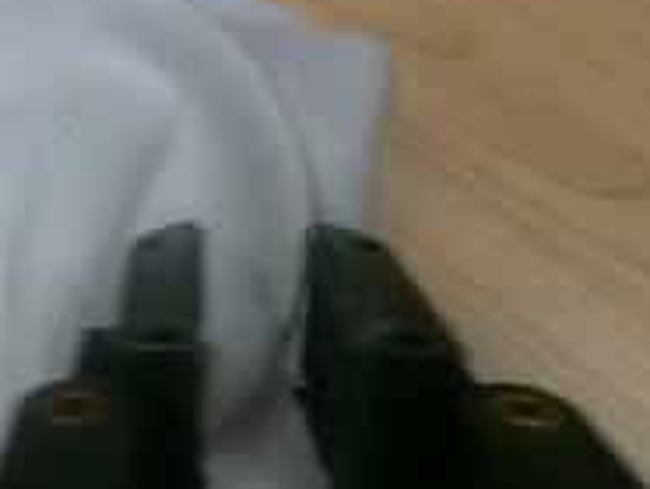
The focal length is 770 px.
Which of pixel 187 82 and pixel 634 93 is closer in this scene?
pixel 187 82

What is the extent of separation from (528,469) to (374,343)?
0.74 inches

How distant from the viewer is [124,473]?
6.1 centimetres

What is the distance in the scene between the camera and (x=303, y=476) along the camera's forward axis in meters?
0.10

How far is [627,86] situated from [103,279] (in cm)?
11.4

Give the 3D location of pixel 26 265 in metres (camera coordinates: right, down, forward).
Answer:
(-0.045, 0.003, 0.110)

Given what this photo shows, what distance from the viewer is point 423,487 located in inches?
3.13

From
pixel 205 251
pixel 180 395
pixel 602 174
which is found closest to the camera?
pixel 180 395

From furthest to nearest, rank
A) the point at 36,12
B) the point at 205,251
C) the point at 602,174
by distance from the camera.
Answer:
the point at 602,174, the point at 36,12, the point at 205,251

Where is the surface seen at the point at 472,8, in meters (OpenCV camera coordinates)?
(0.028, -0.047, 0.162)

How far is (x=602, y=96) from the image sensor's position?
16.0 centimetres

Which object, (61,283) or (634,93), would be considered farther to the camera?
(634,93)

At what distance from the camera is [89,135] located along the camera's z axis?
116mm

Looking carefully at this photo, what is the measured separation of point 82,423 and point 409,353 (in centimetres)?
3.2

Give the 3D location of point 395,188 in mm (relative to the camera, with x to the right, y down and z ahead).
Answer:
(12, -10, 147)

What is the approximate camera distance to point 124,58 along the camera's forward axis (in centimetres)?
11.6

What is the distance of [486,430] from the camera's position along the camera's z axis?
7.2 cm

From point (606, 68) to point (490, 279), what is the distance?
2.00 inches

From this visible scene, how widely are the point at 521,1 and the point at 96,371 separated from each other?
0.407ft

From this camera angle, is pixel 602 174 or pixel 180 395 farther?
pixel 602 174

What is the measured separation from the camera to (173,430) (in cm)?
7.5

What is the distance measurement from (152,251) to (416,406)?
3.6cm

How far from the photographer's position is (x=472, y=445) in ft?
0.23
